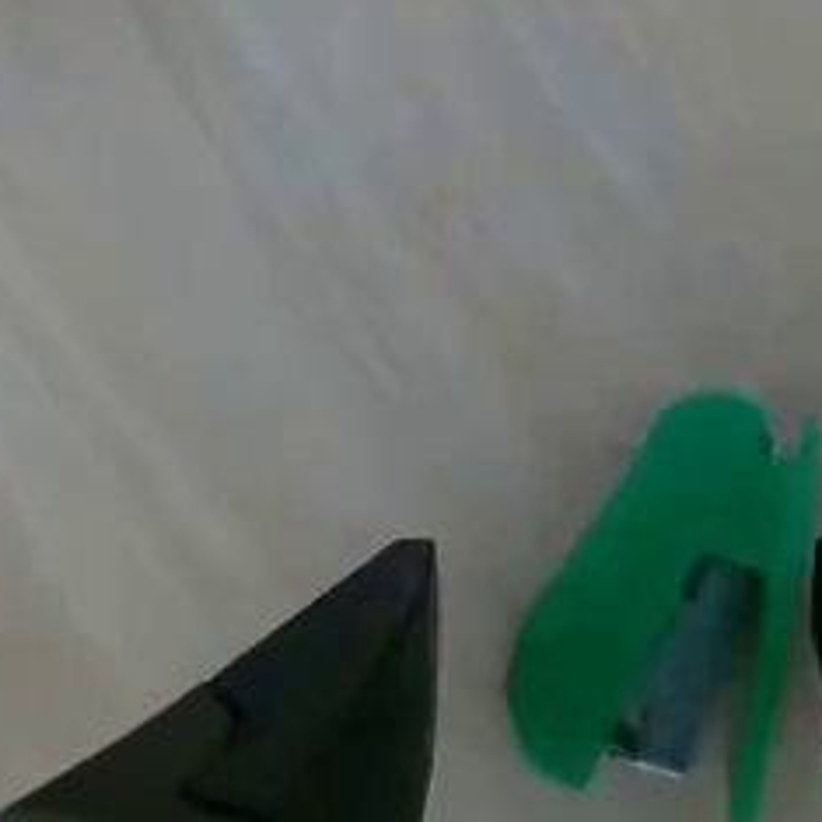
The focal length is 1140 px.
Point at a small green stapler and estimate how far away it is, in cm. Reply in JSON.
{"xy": [666, 606], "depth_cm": 11.0}
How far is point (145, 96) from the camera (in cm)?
13.0
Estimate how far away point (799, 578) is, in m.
0.112
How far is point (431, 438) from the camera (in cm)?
12.2
